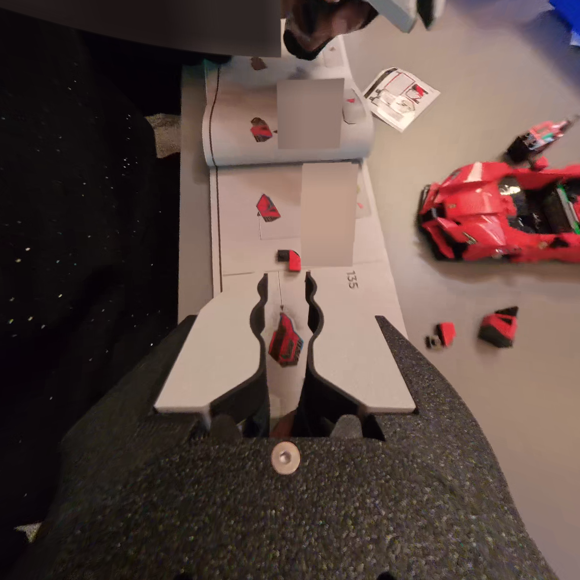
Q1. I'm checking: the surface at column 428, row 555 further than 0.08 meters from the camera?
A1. no

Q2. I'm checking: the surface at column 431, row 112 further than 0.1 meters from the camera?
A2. yes

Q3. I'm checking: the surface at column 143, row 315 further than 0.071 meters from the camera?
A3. yes

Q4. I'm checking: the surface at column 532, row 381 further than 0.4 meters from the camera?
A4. no

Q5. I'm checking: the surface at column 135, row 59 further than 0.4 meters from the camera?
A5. no

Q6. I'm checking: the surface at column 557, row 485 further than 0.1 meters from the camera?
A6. yes

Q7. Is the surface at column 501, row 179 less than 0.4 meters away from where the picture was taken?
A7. yes

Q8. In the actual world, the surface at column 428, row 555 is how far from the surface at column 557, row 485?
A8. 0.180 meters

